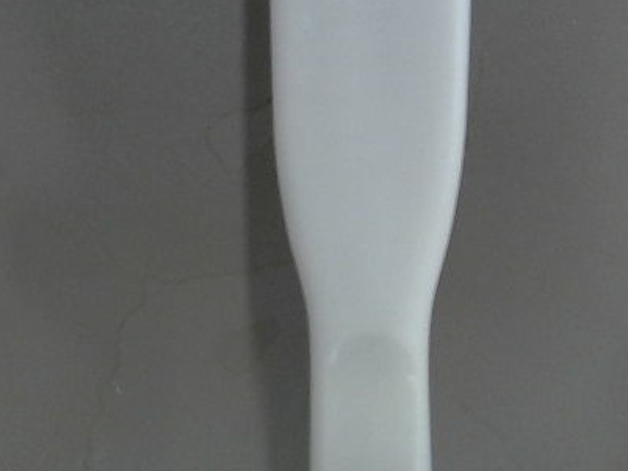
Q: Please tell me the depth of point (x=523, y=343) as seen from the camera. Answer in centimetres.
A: 22.9 centimetres
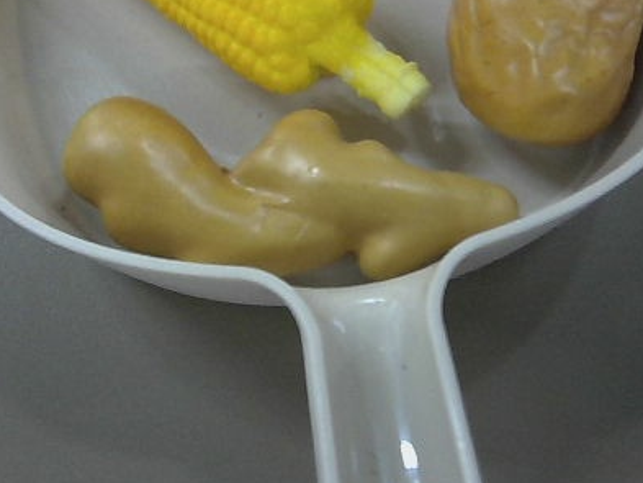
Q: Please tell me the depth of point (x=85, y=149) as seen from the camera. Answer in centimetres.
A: 21.7 centimetres
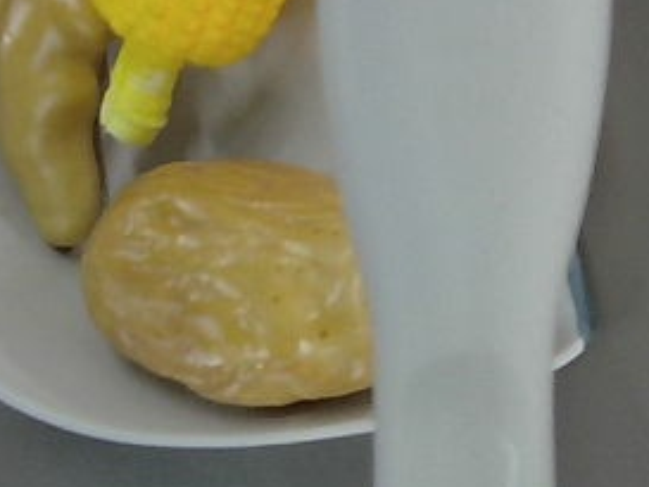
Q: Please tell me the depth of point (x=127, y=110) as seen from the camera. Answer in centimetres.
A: 29.2 centimetres
